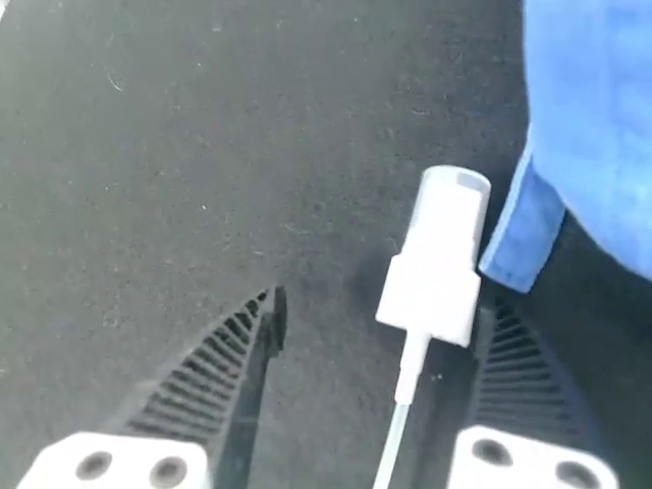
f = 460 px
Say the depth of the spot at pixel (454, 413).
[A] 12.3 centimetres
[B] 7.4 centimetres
[A] 12.3 centimetres
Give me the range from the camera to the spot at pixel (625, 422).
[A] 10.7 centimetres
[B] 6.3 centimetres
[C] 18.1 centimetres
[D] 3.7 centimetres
[A] 10.7 centimetres
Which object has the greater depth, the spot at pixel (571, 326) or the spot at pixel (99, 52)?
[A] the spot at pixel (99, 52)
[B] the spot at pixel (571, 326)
[A] the spot at pixel (99, 52)
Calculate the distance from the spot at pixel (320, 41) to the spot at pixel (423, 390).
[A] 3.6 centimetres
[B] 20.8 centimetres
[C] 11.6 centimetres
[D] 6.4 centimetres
[C] 11.6 centimetres
